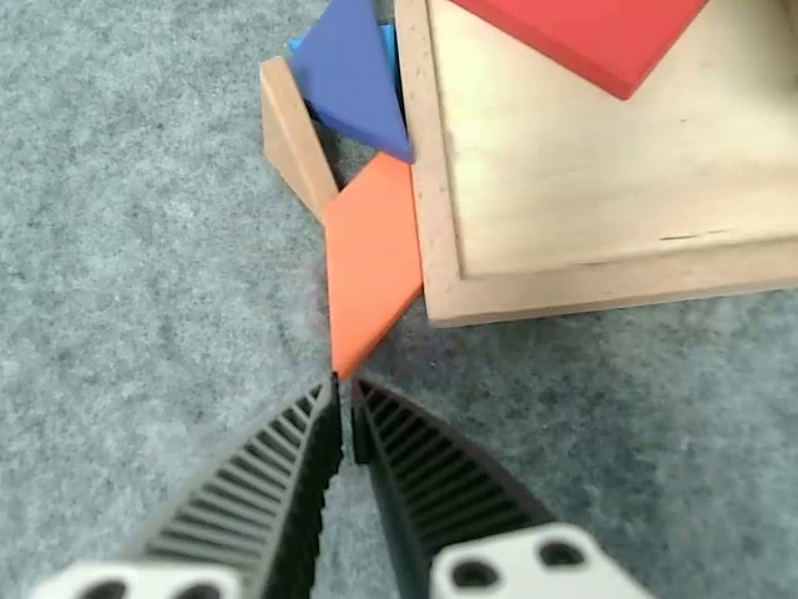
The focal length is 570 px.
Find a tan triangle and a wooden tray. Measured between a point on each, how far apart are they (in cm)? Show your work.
Tan triangle: pixel (292, 146), depth ≈ 14.3 cm
Wooden tray: pixel (569, 199), depth ≈ 14.3 cm
Gap in the image plane ≈ 7.1 cm
Depth gap = 14.3 - 14.3 = 0.0 cm
Straight-line distance = √(gap in the image plane² + depth gap²) = √(7.1² + 0.0²) = 7.1 cm
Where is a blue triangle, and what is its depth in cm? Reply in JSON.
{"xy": [339, 65], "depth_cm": 15.4}
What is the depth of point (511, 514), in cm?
8.4
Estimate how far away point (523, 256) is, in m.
0.141
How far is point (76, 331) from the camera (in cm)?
15.4
